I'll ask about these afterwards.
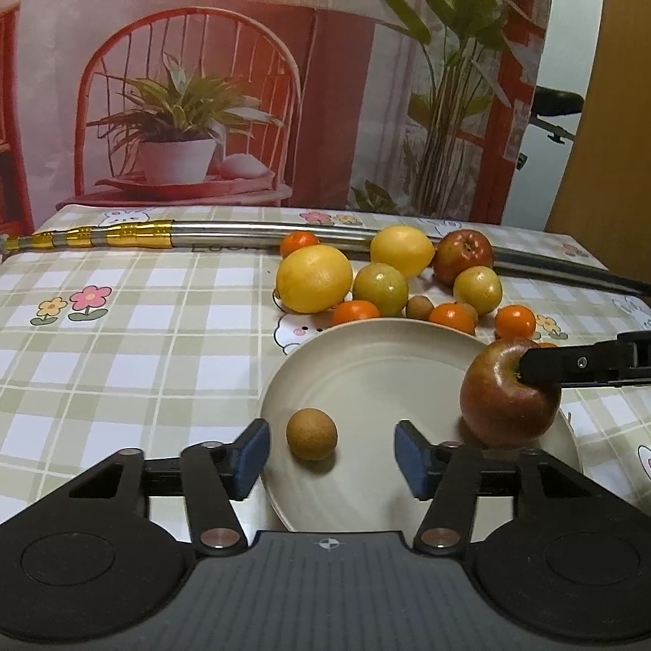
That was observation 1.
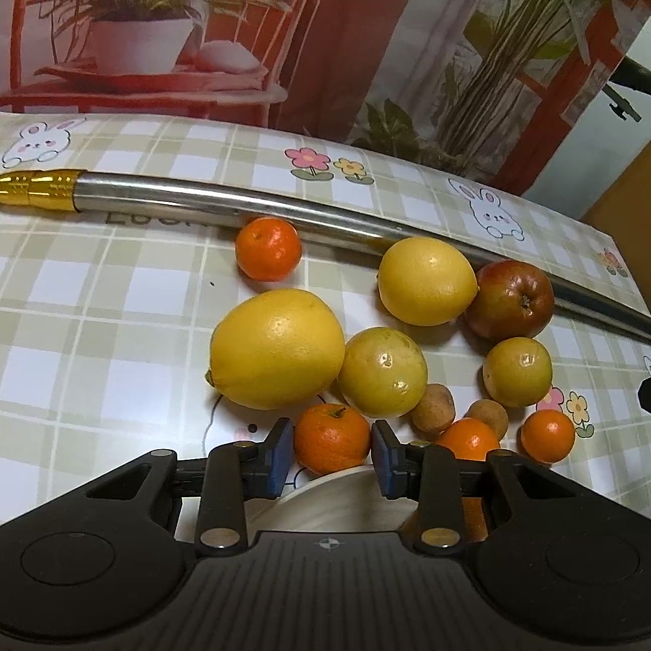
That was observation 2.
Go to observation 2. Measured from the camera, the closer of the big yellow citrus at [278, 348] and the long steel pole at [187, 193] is the big yellow citrus.
